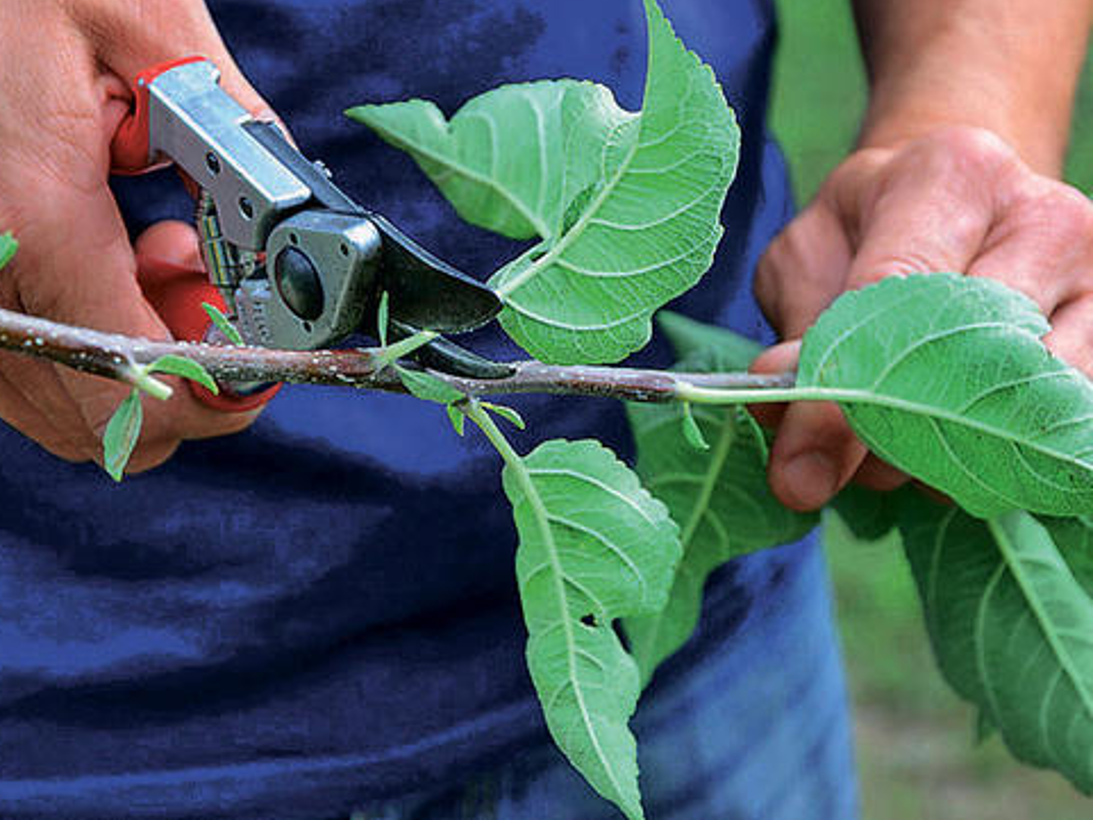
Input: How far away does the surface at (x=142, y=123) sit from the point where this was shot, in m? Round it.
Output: ~0.70 m
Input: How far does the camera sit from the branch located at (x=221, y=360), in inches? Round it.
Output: ~25 in
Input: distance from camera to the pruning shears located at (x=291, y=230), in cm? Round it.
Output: ~67 cm
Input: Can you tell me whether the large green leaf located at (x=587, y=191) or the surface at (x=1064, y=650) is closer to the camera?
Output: the large green leaf located at (x=587, y=191)
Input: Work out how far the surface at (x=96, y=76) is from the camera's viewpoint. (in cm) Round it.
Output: ~70 cm
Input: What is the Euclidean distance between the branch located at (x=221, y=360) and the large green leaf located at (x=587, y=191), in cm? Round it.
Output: ~12 cm
